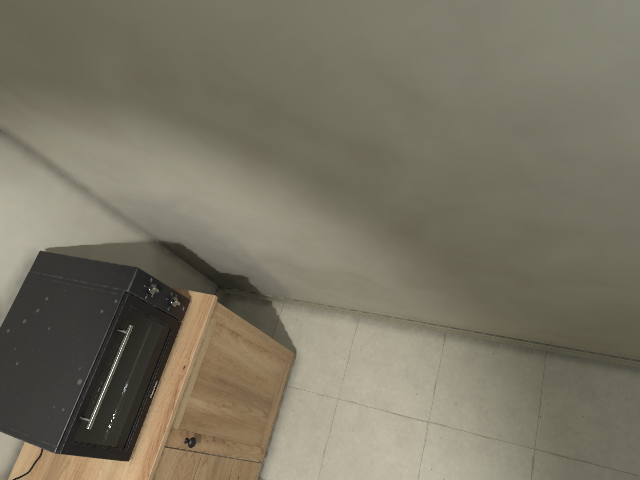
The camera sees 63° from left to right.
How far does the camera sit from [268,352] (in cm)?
215.3

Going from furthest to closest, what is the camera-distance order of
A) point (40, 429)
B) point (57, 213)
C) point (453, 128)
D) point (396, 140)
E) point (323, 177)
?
1. point (57, 213)
2. point (40, 429)
3. point (323, 177)
4. point (396, 140)
5. point (453, 128)

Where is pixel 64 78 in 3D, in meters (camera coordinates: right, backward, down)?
(-0.579, -1.181, -0.366)

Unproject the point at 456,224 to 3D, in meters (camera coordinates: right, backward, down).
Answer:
(0.343, -1.309, -0.039)

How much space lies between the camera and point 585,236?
118.7 cm

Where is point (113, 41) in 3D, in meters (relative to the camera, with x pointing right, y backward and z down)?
(-0.397, -1.002, -0.382)

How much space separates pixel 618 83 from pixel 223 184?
3.320 feet

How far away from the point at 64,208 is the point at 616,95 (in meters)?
1.661

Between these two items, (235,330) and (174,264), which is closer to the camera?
(235,330)

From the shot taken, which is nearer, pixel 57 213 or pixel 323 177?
pixel 323 177

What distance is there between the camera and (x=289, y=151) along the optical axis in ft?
3.948

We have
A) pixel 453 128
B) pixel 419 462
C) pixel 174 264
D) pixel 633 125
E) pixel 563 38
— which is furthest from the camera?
pixel 174 264

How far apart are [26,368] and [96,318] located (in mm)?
246

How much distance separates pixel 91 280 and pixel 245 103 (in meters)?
0.804

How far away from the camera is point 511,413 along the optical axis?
2.026m

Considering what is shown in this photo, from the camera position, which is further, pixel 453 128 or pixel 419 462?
pixel 419 462

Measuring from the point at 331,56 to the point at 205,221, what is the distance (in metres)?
1.052

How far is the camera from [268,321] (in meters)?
2.559

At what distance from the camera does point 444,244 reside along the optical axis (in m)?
1.438

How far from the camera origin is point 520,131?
916 millimetres

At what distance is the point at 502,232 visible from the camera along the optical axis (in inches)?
50.40

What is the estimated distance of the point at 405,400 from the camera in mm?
2180

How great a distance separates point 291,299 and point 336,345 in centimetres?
30.5
